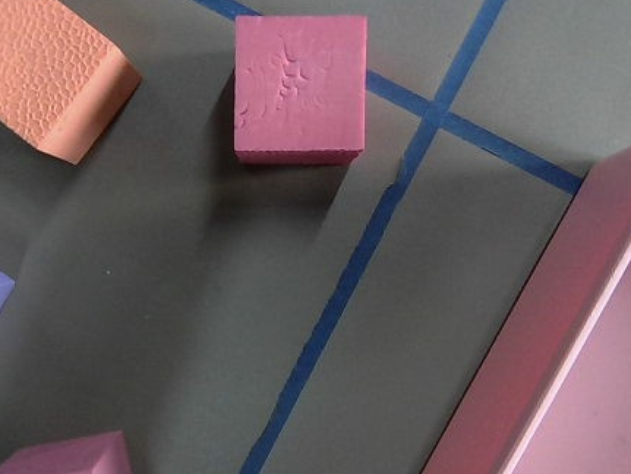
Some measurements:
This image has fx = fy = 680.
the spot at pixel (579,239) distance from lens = 0.333 m
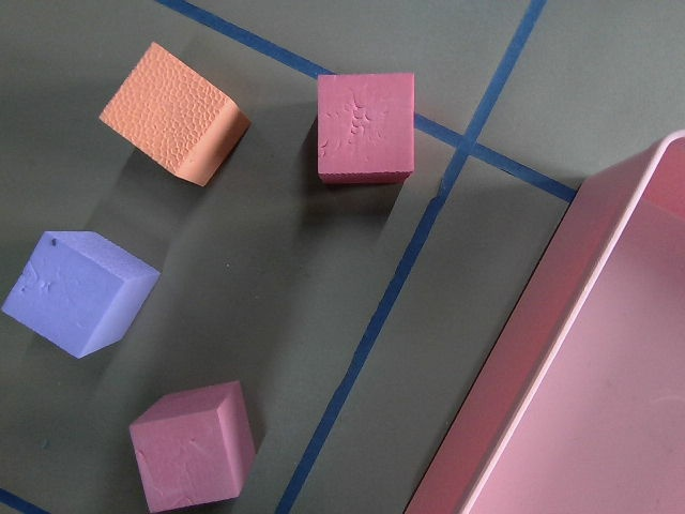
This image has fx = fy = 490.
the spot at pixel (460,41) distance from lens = 0.359 m
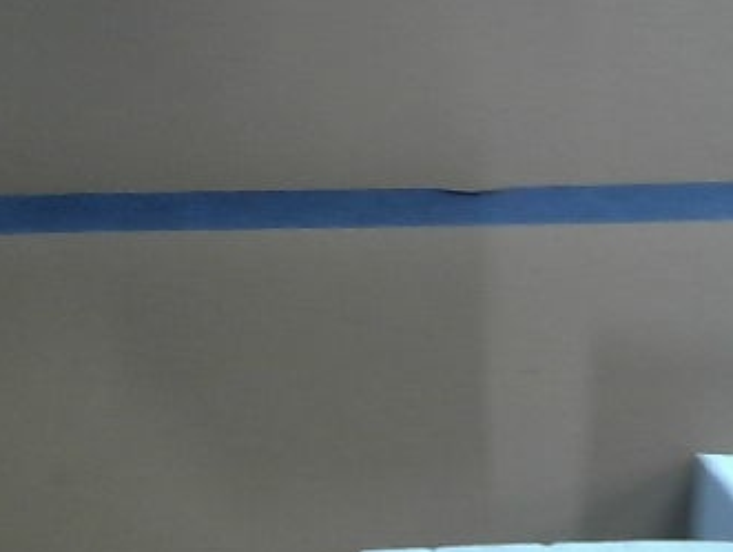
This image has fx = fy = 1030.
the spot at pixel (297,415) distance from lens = 0.263 m
